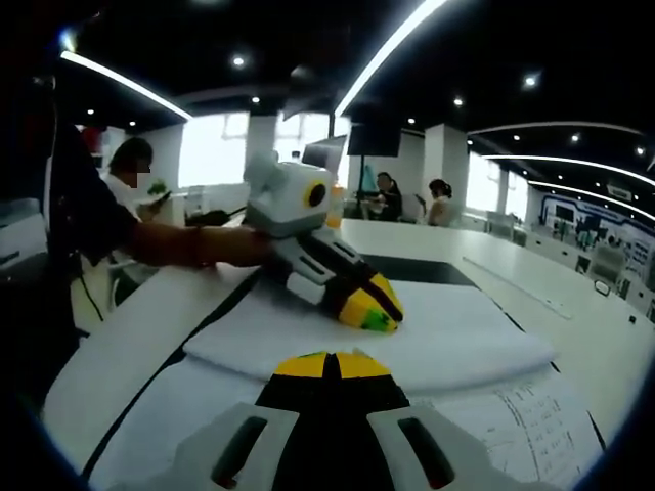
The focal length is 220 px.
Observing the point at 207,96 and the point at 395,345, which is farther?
the point at 207,96

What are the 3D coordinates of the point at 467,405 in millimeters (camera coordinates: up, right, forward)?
(-95, 84, 89)

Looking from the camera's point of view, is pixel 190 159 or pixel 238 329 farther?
pixel 190 159

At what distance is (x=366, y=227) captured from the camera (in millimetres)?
669

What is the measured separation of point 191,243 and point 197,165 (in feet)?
15.39

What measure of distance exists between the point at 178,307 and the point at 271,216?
5.14 inches

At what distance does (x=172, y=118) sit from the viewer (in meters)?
3.14

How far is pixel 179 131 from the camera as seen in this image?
3316 millimetres

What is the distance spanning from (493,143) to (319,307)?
5.79 m

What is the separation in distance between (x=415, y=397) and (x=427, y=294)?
162 millimetres

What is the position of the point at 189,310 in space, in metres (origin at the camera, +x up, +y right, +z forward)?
(-0.055, -0.134, 0.170)

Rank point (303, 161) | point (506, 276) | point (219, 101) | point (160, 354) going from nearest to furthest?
point (160, 354) → point (506, 276) → point (303, 161) → point (219, 101)

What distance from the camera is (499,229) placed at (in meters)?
2.14

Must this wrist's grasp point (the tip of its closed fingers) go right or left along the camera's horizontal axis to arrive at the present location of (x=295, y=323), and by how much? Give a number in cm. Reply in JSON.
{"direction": "left", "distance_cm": 4.1}

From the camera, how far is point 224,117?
3.53m

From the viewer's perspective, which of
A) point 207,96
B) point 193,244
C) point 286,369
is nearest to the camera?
point 286,369

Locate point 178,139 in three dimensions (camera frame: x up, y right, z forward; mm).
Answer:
(2425, -3267, 3363)

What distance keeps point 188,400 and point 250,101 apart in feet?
16.31

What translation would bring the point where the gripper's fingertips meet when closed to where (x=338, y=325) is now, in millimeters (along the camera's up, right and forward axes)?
(-7, -5, 49)

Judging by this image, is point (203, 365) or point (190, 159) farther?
point (190, 159)

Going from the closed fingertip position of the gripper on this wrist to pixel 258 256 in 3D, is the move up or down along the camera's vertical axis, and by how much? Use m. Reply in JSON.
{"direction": "up", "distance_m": 0.051}

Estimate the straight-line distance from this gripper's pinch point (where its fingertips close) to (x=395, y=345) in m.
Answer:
0.05

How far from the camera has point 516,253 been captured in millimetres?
547

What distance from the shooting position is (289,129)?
386.6 cm

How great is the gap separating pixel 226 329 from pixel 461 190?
187.41 inches

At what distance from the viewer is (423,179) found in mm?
4196

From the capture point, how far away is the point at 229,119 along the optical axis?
356.4 cm
